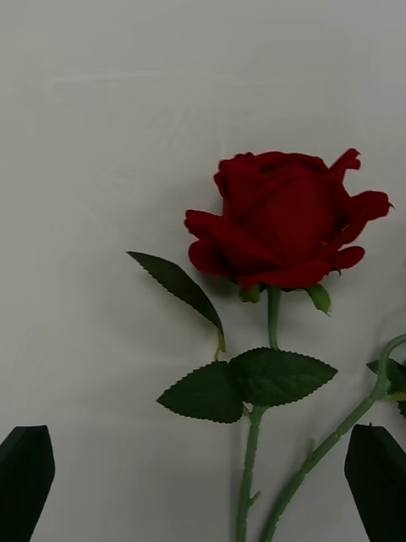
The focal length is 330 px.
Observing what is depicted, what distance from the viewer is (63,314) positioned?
0.18m

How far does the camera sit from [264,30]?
0.19 m

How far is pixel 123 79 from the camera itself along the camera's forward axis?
0.18m

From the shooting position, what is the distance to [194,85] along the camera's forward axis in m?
0.19

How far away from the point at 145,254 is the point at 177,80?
0.10m

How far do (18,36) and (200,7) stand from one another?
0.10 metres

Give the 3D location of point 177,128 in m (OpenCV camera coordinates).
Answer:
(-0.014, -0.082, 0.189)

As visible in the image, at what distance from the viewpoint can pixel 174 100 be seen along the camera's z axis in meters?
0.19

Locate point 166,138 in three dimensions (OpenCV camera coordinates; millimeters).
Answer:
(-20, -76, 189)

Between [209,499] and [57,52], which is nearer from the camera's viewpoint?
[57,52]

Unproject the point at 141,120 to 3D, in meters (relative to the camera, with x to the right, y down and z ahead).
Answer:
(-0.034, -0.085, 0.186)

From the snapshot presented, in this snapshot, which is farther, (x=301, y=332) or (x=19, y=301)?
(x=301, y=332)

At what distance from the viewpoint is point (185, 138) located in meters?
0.19

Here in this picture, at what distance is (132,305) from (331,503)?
0.18 m

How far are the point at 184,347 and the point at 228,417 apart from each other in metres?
0.05

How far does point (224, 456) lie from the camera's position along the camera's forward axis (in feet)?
0.67

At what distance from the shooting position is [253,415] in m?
0.20

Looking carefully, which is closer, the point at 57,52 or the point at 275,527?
the point at 57,52

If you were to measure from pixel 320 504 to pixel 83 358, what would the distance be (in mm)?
179

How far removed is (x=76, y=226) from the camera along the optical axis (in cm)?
18.4

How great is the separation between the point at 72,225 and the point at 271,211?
4.40 inches
